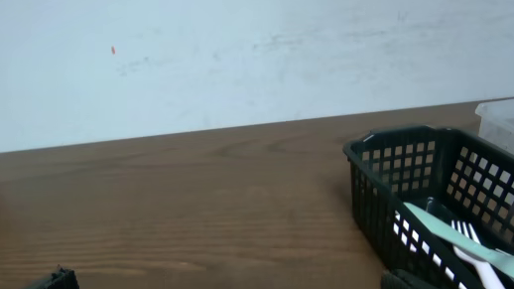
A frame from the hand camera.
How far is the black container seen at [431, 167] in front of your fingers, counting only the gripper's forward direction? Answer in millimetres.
250 mm more.
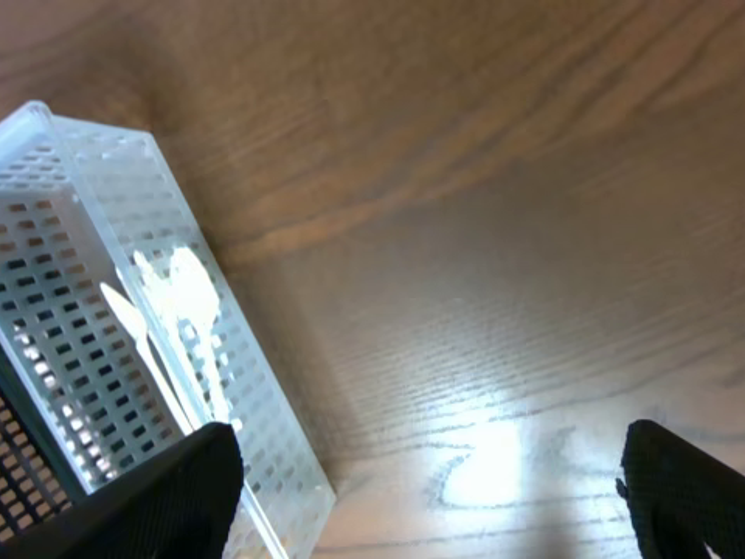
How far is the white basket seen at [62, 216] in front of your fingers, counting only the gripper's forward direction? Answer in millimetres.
301 mm more.
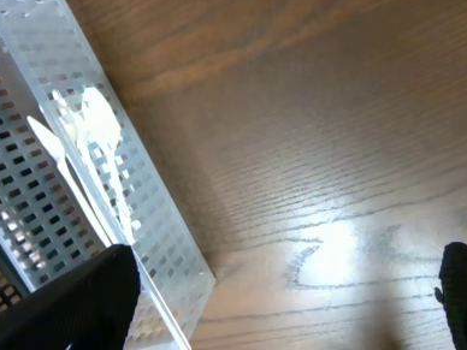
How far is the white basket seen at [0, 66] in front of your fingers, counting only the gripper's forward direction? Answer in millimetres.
301 mm more.
